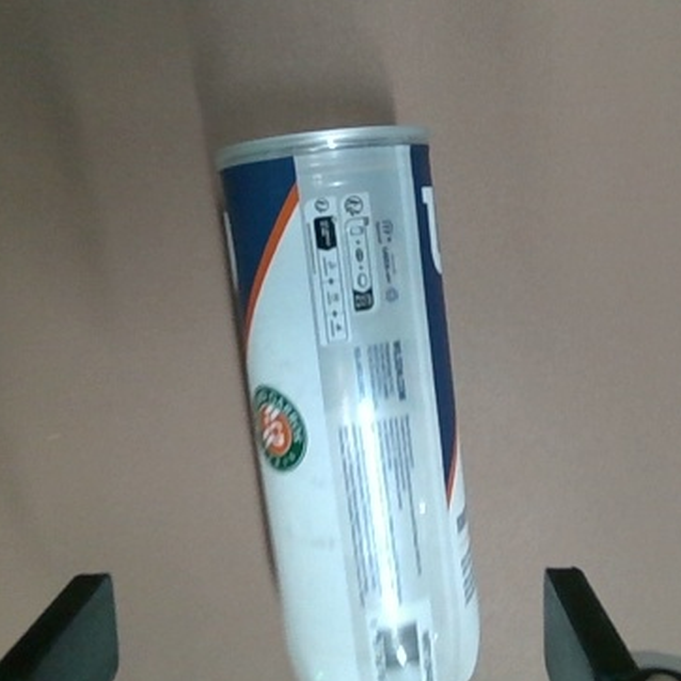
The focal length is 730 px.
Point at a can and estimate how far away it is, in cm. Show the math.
Position in the image: (352, 448)
Edges: (254, 445), (453, 419)
Size in pixels = √((453 − 254)² + (445 − 419)²) = 201 px
True size ≈ 7.3 cm
Depth = focal length × true size ÷ size in pixels = 730 × 7.3 ÷ 201 = 26.5 cm
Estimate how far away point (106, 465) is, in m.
0.30
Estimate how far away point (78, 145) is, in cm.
28.3
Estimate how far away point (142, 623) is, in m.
0.31
